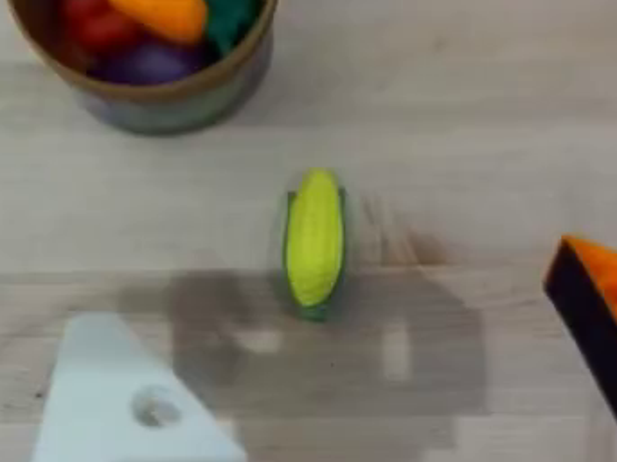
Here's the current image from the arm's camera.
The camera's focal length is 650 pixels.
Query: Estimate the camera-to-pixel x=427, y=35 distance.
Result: 47.5 centimetres
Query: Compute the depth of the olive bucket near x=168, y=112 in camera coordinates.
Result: 38.2 centimetres
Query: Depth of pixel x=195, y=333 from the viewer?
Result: 40.0 centimetres
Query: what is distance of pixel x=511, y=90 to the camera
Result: 46.8 centimetres
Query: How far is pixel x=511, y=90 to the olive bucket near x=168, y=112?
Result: 23.6 centimetres
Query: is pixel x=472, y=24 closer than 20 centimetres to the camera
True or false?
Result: false
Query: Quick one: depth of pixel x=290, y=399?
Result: 39.5 centimetres
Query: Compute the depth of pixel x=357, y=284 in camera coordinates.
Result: 41.9 centimetres
